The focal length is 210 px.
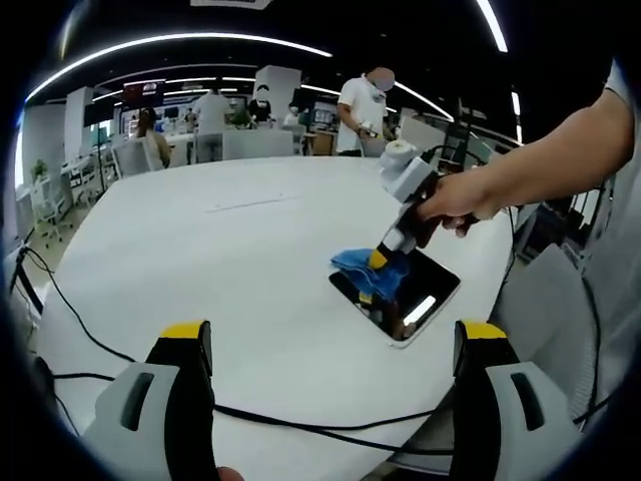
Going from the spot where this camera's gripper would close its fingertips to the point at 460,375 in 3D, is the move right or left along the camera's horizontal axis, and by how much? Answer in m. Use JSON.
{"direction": "right", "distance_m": 0.062}

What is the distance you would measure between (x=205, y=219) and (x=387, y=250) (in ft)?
1.379

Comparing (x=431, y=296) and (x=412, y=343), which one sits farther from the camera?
(x=431, y=296)

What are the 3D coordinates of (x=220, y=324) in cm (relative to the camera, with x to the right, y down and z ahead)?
(-14.1, 11.6, 23.5)

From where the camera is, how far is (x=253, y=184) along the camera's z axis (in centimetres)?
70.5

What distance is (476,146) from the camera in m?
4.214

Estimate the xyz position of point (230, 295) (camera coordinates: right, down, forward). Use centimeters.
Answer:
(-14.4, 8.8, 28.1)

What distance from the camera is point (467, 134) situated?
186.3cm

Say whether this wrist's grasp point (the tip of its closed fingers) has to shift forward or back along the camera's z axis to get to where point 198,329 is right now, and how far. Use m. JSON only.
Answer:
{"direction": "back", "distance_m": 0.041}

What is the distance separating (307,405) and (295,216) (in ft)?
1.401

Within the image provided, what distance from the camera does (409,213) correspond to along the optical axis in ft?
0.860

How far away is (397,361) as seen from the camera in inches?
8.73

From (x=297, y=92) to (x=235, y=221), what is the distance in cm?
382.2

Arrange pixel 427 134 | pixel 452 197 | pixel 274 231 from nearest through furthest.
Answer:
pixel 452 197, pixel 274 231, pixel 427 134

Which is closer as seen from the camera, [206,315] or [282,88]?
[206,315]

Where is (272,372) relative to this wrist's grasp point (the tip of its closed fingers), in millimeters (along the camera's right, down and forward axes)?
(-59, 101, 70)

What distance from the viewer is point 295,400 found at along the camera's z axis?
0.556 feet

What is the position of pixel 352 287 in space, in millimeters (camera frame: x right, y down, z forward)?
(38, 81, 329)

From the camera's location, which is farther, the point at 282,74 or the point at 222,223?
the point at 282,74

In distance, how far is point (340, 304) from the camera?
29.9 cm

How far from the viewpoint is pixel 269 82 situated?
3950 mm

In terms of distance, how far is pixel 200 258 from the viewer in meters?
0.339

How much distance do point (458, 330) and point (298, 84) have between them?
5724mm

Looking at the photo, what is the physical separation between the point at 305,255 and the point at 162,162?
1.756 m

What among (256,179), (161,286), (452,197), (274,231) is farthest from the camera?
(256,179)

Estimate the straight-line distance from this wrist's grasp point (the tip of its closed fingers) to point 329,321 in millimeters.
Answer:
161

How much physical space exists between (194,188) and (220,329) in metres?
0.600
